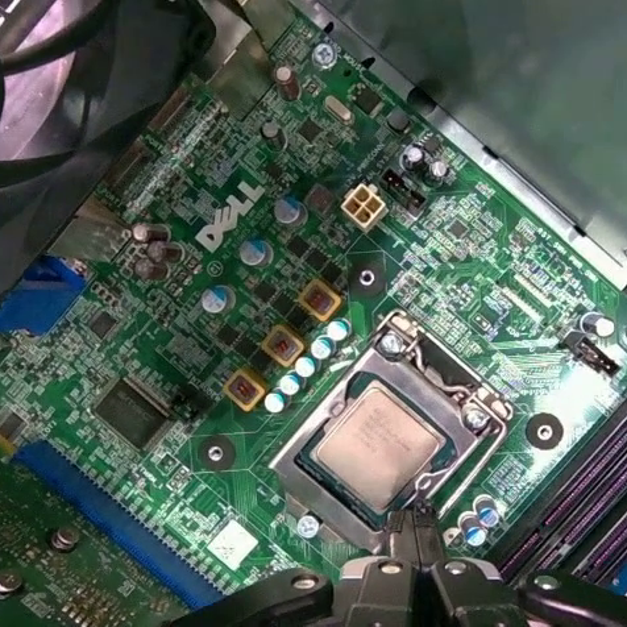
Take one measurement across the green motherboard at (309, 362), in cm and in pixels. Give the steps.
Real span ≈ 15.9 cm
Edge pixels: (158, 537), (479, 168)
Span in pixels = √((479 - 158)² + (537 - 168)²) = 489 px
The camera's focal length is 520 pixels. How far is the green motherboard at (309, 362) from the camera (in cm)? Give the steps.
Depth = focal length · real span / span in pixels = 520 · 15.9 / 489 = 16.9 cm
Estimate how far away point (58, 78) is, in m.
0.108
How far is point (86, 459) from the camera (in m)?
0.170
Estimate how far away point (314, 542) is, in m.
0.169
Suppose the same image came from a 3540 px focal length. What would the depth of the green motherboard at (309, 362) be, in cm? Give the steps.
Depth = focal length · real span / span in pixels = 3540 · 15.9 / 489 = 115.1 cm
